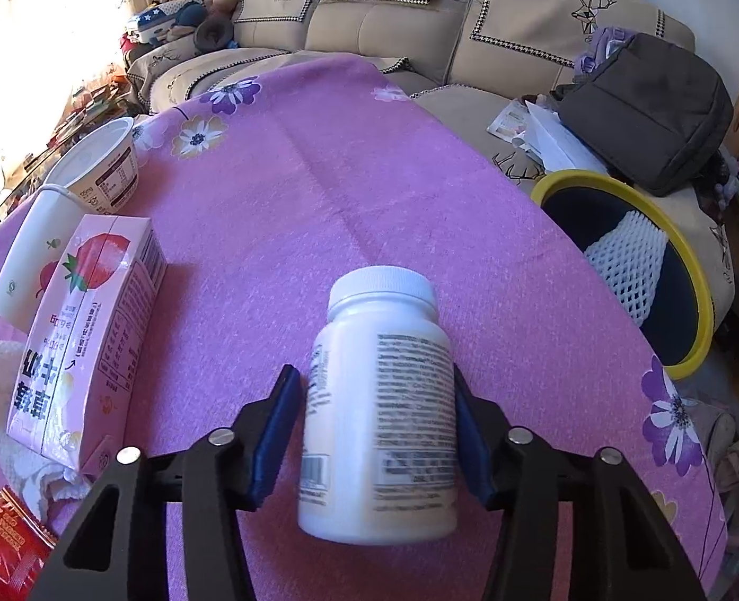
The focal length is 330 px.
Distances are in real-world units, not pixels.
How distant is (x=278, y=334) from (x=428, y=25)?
120.5cm

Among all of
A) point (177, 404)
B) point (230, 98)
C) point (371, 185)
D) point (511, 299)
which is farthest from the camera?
point (230, 98)

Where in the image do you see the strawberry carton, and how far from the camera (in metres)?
[88,338], 0.095 metres

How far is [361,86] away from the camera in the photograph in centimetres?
26.1

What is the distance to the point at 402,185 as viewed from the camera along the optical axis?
0.188 m

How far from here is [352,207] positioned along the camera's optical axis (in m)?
0.178

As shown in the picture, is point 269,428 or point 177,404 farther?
point 177,404

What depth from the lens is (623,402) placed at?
116 mm

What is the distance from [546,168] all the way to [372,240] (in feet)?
1.436

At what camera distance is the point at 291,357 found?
0.436 ft

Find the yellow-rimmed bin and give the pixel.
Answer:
[700,285]

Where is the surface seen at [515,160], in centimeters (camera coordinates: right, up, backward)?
(30.2, 28.7, -58.4)

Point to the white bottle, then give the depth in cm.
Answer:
[379, 412], 8.0 cm

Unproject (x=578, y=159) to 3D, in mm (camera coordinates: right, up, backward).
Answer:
(388, 257, -472)

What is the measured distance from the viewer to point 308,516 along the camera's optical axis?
2.84 inches

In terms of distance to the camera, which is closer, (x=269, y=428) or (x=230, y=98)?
(x=269, y=428)

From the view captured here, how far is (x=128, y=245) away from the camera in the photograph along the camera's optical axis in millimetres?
120

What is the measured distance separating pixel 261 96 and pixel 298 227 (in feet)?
0.569

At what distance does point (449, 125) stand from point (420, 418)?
0.724 meters

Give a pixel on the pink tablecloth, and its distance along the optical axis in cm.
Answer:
[316,200], 18.2 cm

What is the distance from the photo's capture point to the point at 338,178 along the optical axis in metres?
0.192
